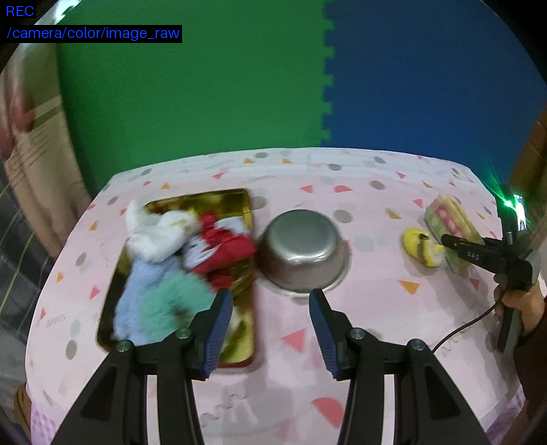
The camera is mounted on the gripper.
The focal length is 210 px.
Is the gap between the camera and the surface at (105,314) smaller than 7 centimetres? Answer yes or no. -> No.
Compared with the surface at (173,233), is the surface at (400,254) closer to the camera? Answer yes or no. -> No.
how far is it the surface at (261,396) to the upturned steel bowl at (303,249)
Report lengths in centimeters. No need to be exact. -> 16
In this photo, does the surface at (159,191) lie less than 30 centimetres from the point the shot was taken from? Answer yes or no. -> No.
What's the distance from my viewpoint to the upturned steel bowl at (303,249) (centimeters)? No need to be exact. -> 23
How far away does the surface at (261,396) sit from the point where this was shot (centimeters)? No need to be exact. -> 16
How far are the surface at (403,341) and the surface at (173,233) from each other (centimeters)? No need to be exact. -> 28
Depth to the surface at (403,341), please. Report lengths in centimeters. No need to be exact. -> 18
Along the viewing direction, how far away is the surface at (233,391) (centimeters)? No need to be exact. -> 16
